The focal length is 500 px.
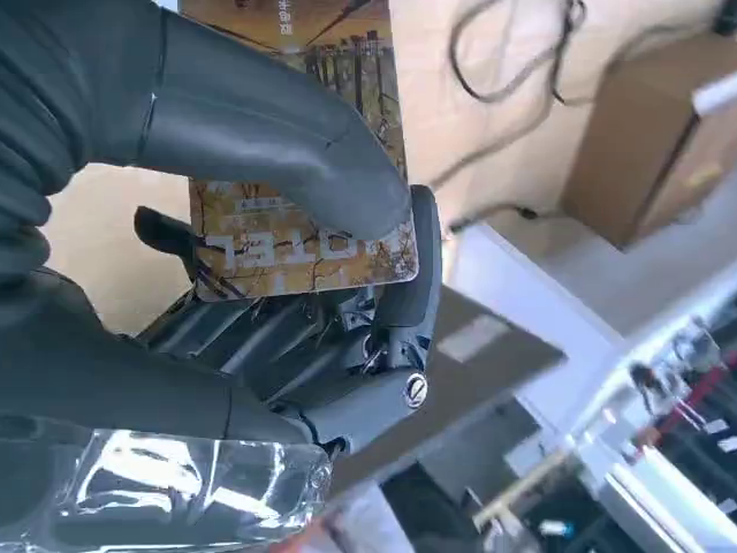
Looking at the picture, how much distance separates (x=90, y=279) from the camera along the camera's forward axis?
38.2cm

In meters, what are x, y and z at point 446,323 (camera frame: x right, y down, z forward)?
(0.067, 0.040, 0.428)

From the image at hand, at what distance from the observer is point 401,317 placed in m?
0.13

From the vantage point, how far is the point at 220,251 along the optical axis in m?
0.12

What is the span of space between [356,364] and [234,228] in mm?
46

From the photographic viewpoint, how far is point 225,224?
12.2 cm

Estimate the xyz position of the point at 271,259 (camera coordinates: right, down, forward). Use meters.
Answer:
(-0.024, -0.004, 0.123)

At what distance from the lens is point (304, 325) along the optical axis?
14.3cm

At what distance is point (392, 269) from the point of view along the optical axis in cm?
12.7

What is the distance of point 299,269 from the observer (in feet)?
0.41

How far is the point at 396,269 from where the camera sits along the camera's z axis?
12.7 cm

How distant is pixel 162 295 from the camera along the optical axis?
433mm

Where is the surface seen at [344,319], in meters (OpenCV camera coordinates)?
(-0.006, 0.012, 0.139)
